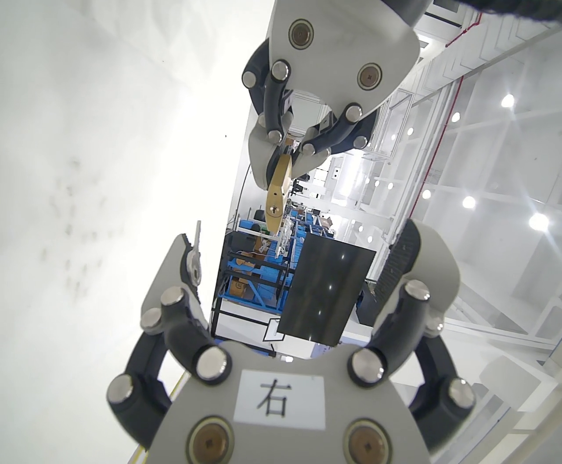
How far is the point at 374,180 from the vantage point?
7.597 meters

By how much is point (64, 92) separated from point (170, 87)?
0.332 feet

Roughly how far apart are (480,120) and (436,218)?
302.8 cm

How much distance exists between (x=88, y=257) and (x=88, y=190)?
55 millimetres

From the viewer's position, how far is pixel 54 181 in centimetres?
12.2

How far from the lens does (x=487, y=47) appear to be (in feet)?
17.760

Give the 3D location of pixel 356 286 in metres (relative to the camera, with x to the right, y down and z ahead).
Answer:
(0.848, 0.709, 2.343)

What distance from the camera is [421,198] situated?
684.5cm

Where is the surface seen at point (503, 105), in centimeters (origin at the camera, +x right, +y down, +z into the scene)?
(584.4, -310.8, 497.9)

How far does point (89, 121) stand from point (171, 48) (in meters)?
0.106

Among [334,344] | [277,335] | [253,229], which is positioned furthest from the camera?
[253,229]

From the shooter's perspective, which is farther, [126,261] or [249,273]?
[249,273]

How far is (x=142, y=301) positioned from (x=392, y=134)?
3.399m

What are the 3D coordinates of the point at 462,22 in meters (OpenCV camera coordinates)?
(6.238, -6.934, 6.319)

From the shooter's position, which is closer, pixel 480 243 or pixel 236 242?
pixel 236 242

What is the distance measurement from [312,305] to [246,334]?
140.8 cm

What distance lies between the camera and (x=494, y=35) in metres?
5.281

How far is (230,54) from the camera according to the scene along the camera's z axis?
0.916 ft

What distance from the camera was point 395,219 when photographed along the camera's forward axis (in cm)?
703.5

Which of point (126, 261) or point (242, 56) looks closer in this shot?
point (126, 261)

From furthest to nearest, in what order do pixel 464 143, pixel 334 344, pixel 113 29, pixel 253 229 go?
pixel 464 143 → pixel 253 229 → pixel 334 344 → pixel 113 29

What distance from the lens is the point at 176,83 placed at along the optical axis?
0.200 metres

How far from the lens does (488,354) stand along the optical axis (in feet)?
9.134
